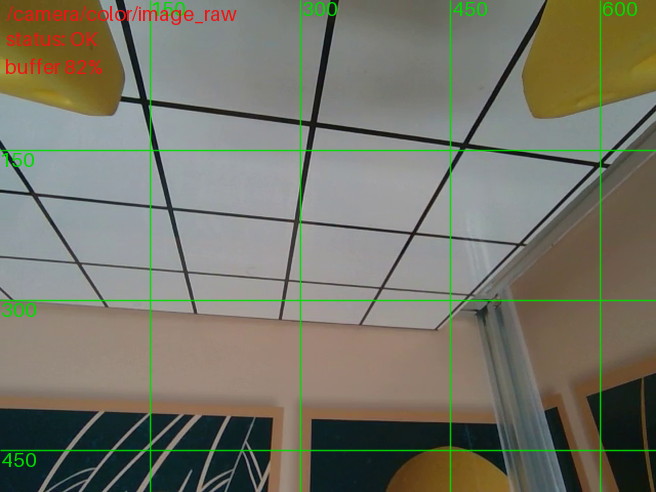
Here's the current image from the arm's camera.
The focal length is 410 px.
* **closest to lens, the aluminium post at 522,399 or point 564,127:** Point 564,127
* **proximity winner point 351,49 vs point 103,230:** Point 351,49
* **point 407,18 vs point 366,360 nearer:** Point 407,18
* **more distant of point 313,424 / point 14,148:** Point 313,424
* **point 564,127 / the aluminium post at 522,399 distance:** 0.333m
